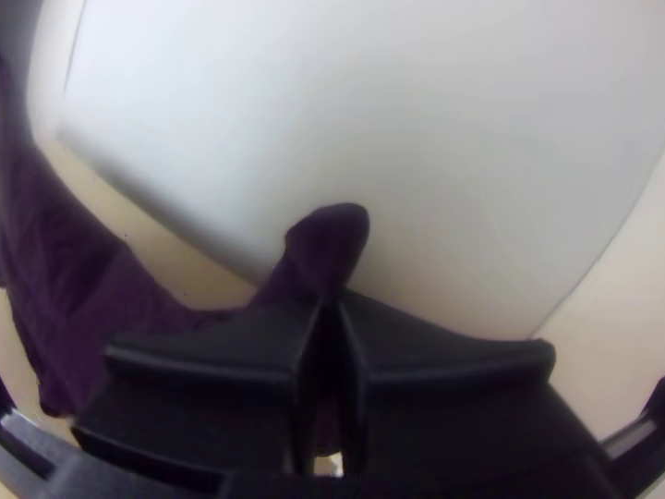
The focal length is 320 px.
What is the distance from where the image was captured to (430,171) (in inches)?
24.53

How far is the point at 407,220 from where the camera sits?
27.11 inches

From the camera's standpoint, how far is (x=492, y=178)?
23.41 inches

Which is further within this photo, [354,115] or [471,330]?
[471,330]

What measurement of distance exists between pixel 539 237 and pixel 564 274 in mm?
146

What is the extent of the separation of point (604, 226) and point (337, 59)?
2.433 feet

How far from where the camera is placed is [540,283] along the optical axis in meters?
0.674

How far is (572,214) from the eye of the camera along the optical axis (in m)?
0.576

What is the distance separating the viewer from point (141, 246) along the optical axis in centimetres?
56.3

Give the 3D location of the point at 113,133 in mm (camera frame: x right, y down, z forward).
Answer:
(-728, -358, 811)

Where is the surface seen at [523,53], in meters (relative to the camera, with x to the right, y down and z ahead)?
(0.377, -0.369, 0.446)

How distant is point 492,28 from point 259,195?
651 millimetres

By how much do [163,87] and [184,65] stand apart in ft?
0.314

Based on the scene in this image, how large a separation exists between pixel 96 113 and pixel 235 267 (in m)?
0.747

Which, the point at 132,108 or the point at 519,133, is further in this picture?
the point at 132,108

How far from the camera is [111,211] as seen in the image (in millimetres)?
581

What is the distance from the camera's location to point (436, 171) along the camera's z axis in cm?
62.0

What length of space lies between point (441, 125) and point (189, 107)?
0.615 m

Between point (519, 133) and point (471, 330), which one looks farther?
point (471, 330)

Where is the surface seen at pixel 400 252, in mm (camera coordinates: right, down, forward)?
(158, 9, 730)

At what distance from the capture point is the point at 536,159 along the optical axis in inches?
21.53
